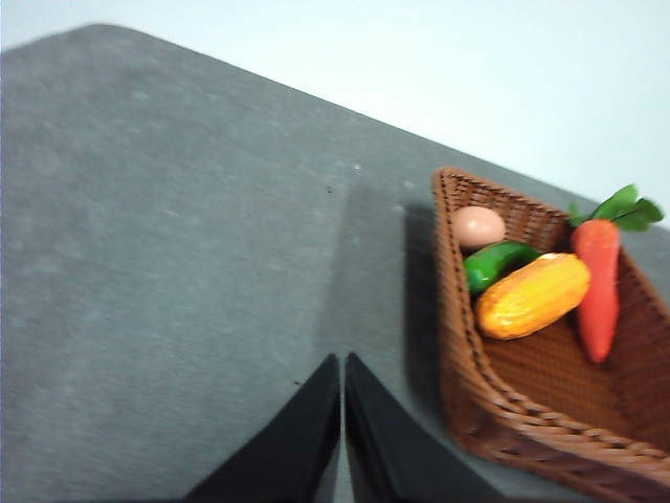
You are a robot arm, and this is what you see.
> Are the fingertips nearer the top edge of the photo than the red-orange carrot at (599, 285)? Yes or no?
No.
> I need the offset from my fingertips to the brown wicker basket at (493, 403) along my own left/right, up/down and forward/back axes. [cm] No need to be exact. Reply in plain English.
Travel 7 cm to the right, 7 cm down and 8 cm forward.
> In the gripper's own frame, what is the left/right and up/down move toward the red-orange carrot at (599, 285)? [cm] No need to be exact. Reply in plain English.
To line the gripper up with the red-orange carrot at (599, 285) in its own frame, it should move 21 cm to the right and 10 cm down.
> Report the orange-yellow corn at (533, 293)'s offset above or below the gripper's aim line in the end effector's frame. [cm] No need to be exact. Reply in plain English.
The up/down offset of the orange-yellow corn at (533, 293) from the tool axis, in gripper coordinates, is 8 cm down.
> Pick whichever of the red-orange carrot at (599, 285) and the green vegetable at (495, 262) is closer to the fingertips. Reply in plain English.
the green vegetable
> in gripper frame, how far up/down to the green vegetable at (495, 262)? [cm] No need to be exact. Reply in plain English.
The up/down move of the end effector in its own frame that lines it up with the green vegetable at (495, 262) is 7 cm down.
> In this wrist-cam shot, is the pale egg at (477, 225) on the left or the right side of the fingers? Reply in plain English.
Should be right.
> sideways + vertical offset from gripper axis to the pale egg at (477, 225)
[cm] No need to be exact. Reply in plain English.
The in-plane displacement from the gripper axis to the pale egg at (477, 225) amounts to 12 cm to the right and 6 cm down.
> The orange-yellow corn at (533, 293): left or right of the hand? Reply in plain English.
From what I can see, right.
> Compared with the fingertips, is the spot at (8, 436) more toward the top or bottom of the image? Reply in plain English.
The spot at (8, 436) is closer to the bottom edge than the fingertips.
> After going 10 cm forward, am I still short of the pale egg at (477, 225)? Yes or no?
Yes
